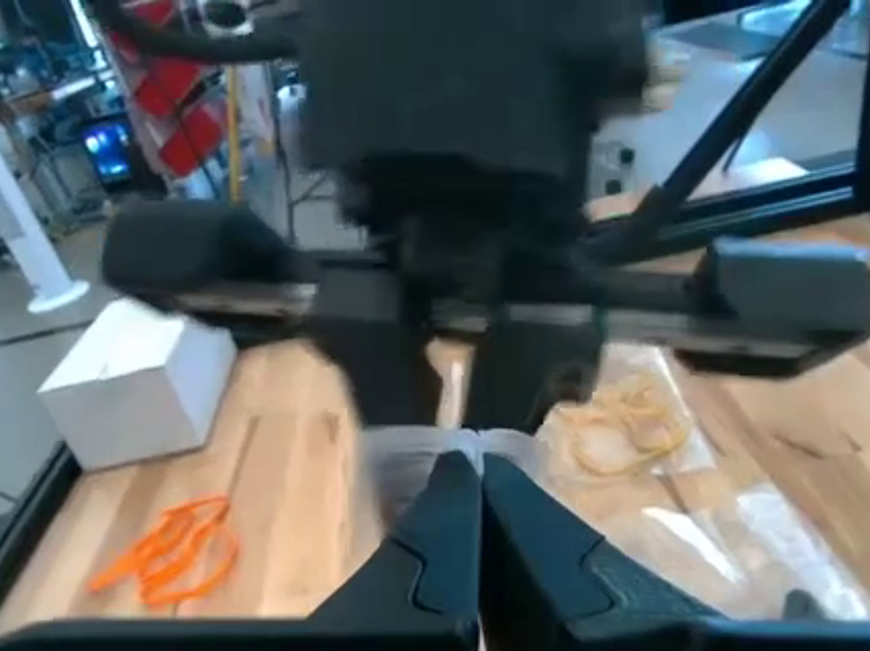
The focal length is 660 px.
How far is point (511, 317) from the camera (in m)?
0.160
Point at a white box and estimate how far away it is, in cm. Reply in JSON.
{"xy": [133, 388], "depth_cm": 48.9}
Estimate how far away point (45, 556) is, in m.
0.455
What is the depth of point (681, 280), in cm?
16.0
